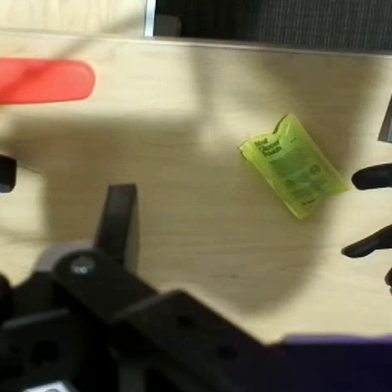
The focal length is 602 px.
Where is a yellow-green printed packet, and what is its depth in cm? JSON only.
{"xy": [295, 168], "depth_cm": 56.3}
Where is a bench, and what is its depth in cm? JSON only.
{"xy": [188, 221], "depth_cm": 60.2}
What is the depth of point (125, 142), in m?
0.571
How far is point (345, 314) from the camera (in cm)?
64.6
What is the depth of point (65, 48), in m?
0.538
